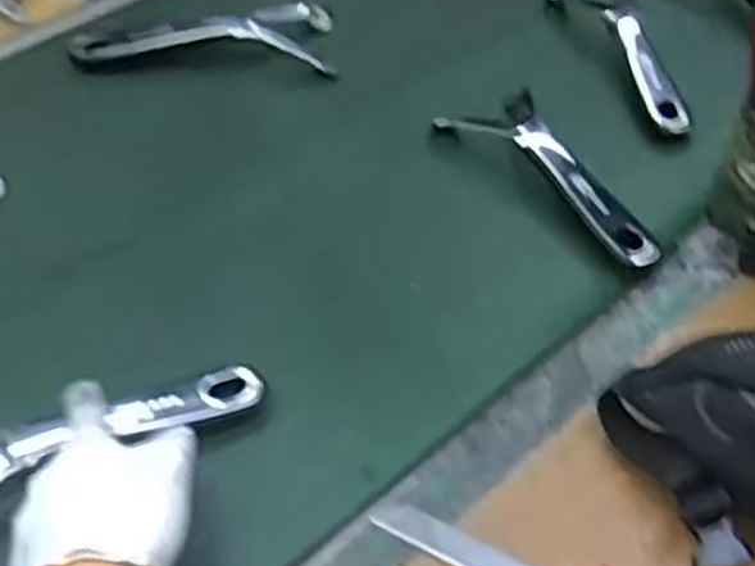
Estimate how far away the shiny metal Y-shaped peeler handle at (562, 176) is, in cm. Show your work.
Opposite edges: (435, 118), (650, 269)
True size ≈ 18.6 cm
Size in the image = √((650 − 435)² + (269 − 118)²) = 263 px
Focal length ≈ 960 px
Depth = focal length × true size ÷ size in the image = 960 × 18.6 ÷ 263 = 67.9 cm
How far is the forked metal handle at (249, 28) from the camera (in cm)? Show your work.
Opposite edges: (69, 57), (332, 67)
True size ≈ 20.7 cm
Size in the image = √((332 − 69)² + (67 − 57)²) = 263 px
Depth = focal length × true size ÷ size in the image = 960 × 20.7 ÷ 263 = 75.6 cm
